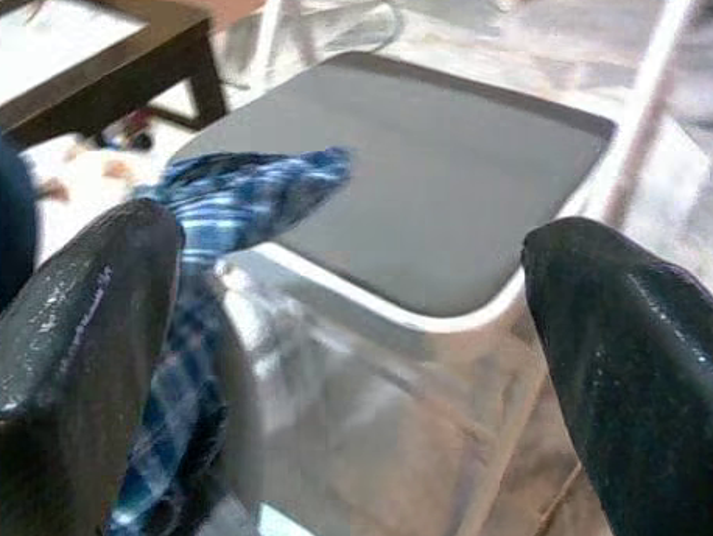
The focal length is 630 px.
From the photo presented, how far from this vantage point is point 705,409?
65 millimetres

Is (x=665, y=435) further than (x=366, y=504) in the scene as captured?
No

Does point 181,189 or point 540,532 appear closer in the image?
point 181,189

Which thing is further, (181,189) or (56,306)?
(181,189)

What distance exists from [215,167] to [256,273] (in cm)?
28.7

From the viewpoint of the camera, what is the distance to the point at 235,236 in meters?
0.21

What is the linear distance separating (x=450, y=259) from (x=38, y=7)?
76.3 centimetres

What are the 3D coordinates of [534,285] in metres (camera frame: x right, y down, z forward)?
(0.028, 0.003, 0.104)

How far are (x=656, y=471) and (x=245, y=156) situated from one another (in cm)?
20.8

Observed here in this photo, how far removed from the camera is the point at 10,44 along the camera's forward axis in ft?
2.61

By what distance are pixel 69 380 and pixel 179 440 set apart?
0.16 meters

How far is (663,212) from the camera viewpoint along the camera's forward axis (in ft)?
3.53

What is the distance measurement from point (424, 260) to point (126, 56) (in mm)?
486

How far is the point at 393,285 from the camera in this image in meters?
0.48

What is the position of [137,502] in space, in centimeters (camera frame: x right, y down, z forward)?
(-6.4, 6.8, 18.3)

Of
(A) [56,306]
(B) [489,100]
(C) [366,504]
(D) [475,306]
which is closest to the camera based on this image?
(A) [56,306]

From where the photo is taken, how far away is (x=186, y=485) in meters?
0.21

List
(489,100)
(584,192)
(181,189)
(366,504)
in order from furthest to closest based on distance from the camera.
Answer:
1. (366,504)
2. (489,100)
3. (584,192)
4. (181,189)

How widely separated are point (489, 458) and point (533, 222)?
290 millimetres

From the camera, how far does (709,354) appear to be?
67 mm

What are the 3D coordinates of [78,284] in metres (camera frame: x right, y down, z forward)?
(-0.031, 0.002, 0.068)

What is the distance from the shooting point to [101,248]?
76mm

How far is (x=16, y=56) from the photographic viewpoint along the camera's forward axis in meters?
0.77
